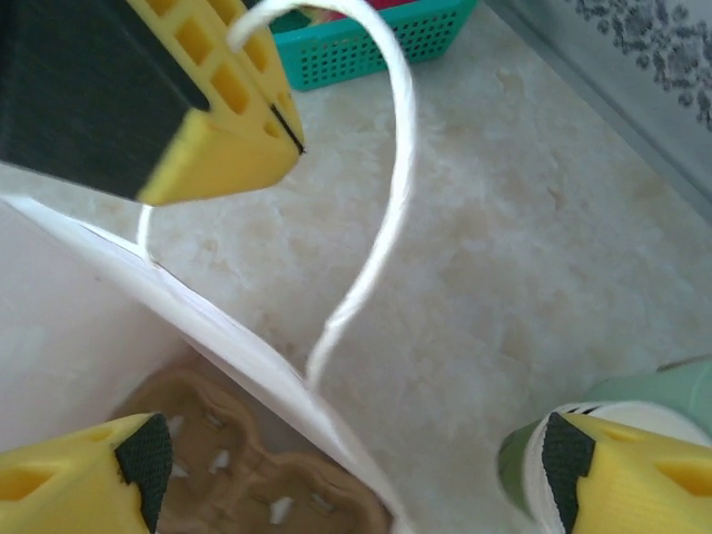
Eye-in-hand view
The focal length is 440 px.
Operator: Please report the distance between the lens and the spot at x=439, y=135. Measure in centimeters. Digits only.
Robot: 47.8
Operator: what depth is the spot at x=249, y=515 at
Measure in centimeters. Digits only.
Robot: 34.3
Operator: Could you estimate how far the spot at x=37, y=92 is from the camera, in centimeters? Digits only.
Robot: 8.5
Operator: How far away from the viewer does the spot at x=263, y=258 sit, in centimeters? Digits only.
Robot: 42.7
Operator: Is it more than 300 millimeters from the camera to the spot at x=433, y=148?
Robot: Yes.
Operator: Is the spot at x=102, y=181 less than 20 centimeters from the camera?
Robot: Yes.
